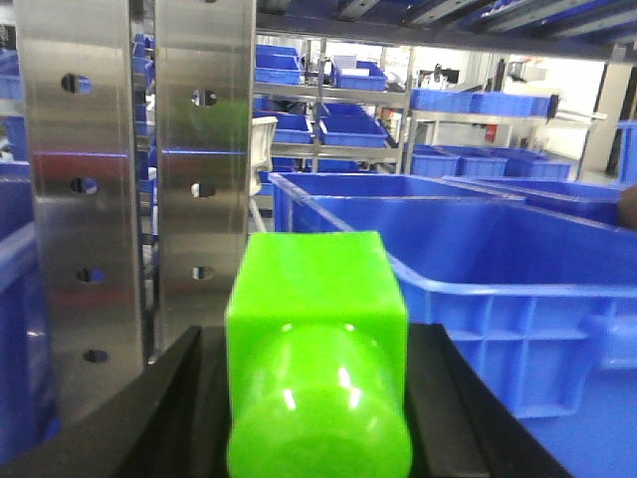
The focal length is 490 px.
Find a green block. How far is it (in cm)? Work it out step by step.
Location: (317, 293)
Edges: (228, 356), (406, 354)
Apparent size = sqrt((406 - 228)^2 + (356 - 354)^2) = 178 px
Physical size ≈ 3.3 cm
Depth = focal length * physical size / apparent size = 490 * 3.3 / 178 = 9.1 cm
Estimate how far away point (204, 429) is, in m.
0.09
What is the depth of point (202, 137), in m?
0.24
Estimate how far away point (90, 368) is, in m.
0.30
